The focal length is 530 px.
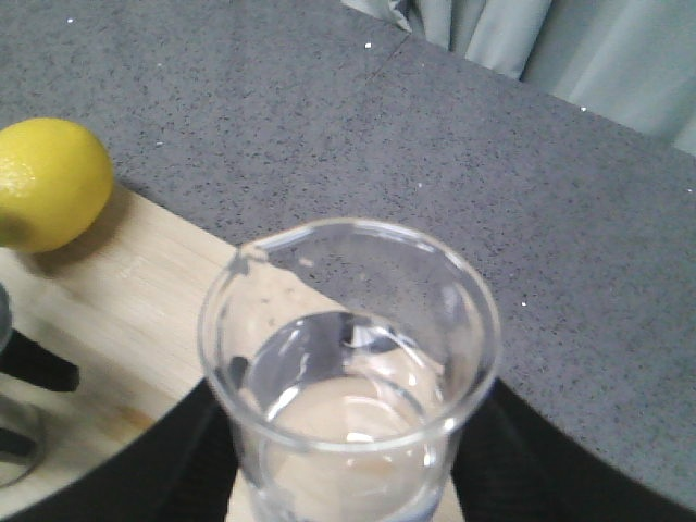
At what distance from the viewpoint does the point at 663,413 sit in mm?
333

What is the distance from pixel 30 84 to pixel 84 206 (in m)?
0.188

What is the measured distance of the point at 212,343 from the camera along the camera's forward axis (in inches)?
3.55

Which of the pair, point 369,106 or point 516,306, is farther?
point 369,106

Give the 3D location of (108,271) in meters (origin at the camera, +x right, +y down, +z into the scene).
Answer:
(-0.139, 0.012, 0.306)

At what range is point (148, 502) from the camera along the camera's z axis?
65 millimetres

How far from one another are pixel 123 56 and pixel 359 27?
0.724 ft

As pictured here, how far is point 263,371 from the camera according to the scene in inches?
4.19

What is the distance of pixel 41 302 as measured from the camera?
28.9cm

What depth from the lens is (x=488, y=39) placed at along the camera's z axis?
1.690 feet

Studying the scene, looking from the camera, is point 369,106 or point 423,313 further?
point 369,106

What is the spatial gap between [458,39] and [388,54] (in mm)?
78

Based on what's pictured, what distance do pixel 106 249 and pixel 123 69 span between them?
19.4cm

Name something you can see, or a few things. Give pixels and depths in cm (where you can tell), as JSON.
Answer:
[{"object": "clear glass beaker", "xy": [348, 371]}, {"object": "lemon", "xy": [49, 179], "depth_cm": 26.8}]

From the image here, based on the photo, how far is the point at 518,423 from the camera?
8.5 centimetres

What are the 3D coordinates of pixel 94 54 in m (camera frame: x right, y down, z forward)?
(-0.211, -0.159, 0.439)

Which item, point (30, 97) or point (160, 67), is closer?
point (30, 97)

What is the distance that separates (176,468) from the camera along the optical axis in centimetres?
7.3
